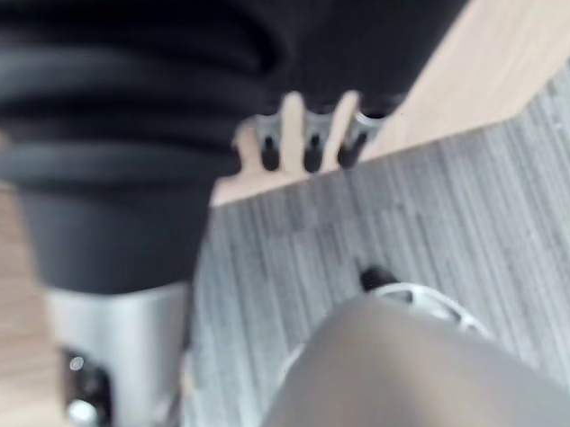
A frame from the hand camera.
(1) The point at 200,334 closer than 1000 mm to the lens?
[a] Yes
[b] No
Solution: a
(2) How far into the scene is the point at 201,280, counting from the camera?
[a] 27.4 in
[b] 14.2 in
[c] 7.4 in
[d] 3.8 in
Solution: a
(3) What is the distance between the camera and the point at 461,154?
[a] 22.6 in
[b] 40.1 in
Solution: a
